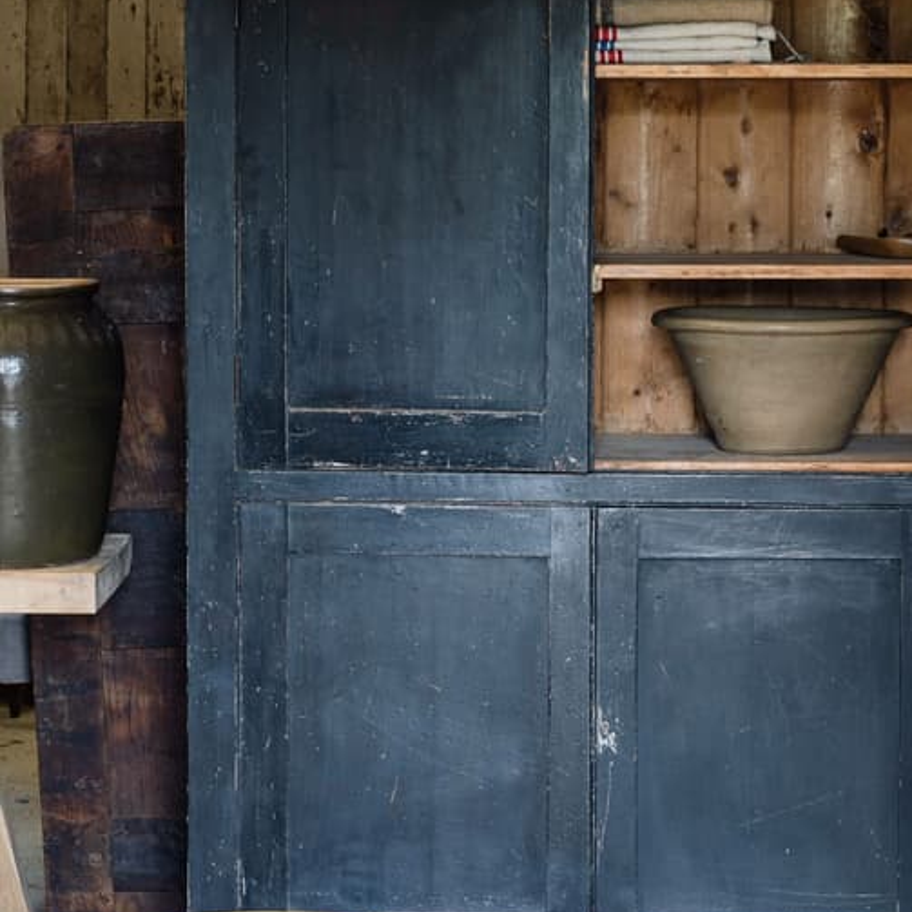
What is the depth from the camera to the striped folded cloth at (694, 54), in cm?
371.5
